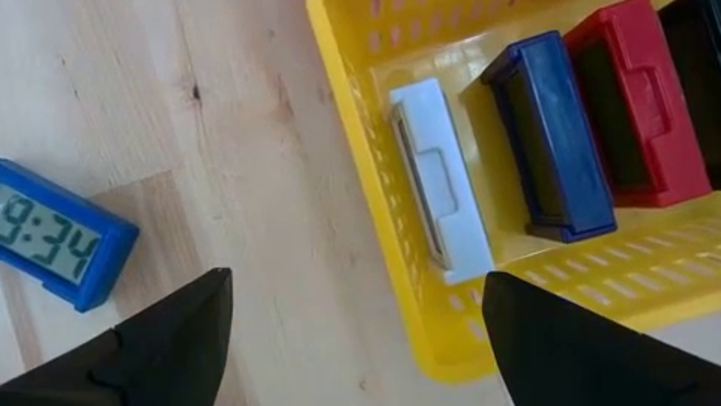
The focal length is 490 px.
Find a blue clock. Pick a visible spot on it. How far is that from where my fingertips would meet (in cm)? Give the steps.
Where the fingertips would meet: at (363, 291), depth ≈ 10.9 cm
Blue clock: at (41, 248), depth ≈ 18.3 cm
Forward = object depth − fingertip depth = 18.3 − 10.9 = 7.4 cm
Right of the fingertips ≈ -11.3 cm
Down from the fingertips ≈ -0.3 cm
Distance = √(forward² + right² + down²) = √(7.4² + (-11.3)² + (-0.3)²) = 13.5 cm
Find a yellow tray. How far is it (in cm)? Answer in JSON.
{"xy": [434, 348], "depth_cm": 13.1}
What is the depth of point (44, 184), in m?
0.18
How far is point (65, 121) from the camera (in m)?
0.19
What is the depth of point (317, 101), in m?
0.19
